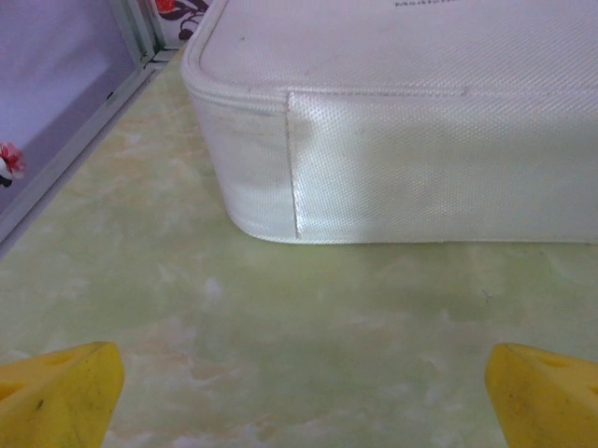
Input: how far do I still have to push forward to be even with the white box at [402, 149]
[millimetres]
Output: 81 millimetres.
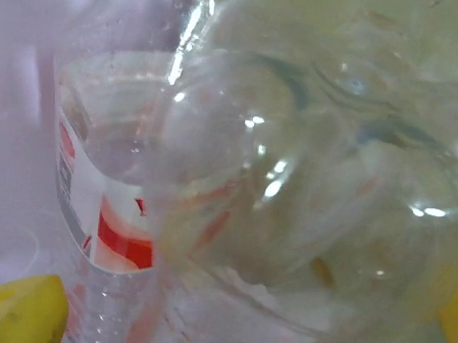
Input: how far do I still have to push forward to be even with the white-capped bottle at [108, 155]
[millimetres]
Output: 25 millimetres.
